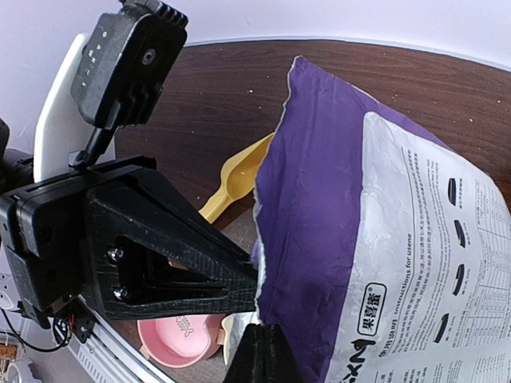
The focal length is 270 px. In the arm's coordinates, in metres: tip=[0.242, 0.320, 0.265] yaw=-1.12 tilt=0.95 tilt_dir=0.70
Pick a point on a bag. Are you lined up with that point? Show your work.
Bag: pixel (358, 239)
Spot straight below the gripper: (333, 323)
Gap right in the image: about 0.038 m
Gap up in the image: about 0.038 m
Image right, in the arm's axes = (cos(yaw), sin(yaw)) = (cos(-1.12), sin(-1.12)) = (0.436, -0.900)
Image up, in the arm's axes = (-sin(yaw), cos(yaw)) = (0.900, 0.436)
Move = gap right * image right + gap up * image up = 0.038 * (0.436, -0.900) + 0.038 * (0.900, 0.436) = (0.051, -0.018) m
Goal = tip + move = (0.242, 0.320) + (0.051, -0.018) = (0.293, 0.302) m
Distance to move = sqrt(0.051^2 + (-0.018)^2) = 0.054 m
Lined up (within 0.02 m)? 0.054 >= 0.02, so no
